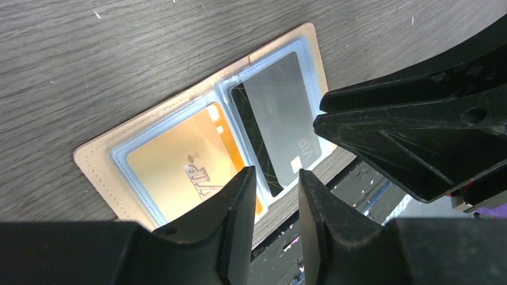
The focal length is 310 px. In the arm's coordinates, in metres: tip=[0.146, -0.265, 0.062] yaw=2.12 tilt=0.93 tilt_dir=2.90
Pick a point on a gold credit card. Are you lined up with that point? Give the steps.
Gold credit card: at (186, 164)
Going straight down, the gripper lands at: (225, 155)
Error right in the image: about -0.024 m
Error up in the image: about -0.001 m
Image right, in the arm's axes = (cos(yaw), sin(yaw)) = (cos(2.12), sin(2.12)) = (-0.522, 0.853)
Image up, in the arm's axes = (-sin(yaw), cos(yaw)) = (-0.853, -0.522)
Move = error right * image right + error up * image up = -0.024 * (-0.522, 0.853) + (-0.001) * (-0.853, -0.522) = (0.013, -0.020) m
Target = tip + move = (0.146, -0.265) + (0.013, -0.020) = (0.159, -0.285) m
Distance to move = sqrt(0.013^2 + (-0.020)^2) = 0.024 m
Lined up (within 0.02 m)? 0.024 >= 0.02, so no
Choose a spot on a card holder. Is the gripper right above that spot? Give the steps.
Card holder: at (233, 123)
Going straight down, the gripper lands at: (225, 155)
Error right in the image: about 0.006 m
Error up in the image: about 0.017 m
Image right, in the arm's axes = (cos(yaw), sin(yaw)) = (cos(2.12), sin(2.12)) = (-0.522, 0.853)
Image up, in the arm's axes = (-sin(yaw), cos(yaw)) = (-0.853, -0.522)
Move = error right * image right + error up * image up = 0.006 * (-0.522, 0.853) + 0.017 * (-0.853, -0.522) = (-0.018, -0.004) m
Target = tip + move = (0.146, -0.265) + (-0.018, -0.004) = (0.128, -0.269) m
Distance to move = sqrt((-0.018)^2 + (-0.004)^2) = 0.018 m
Lined up (within 0.02 m)? 0.018 < 0.02, so yes
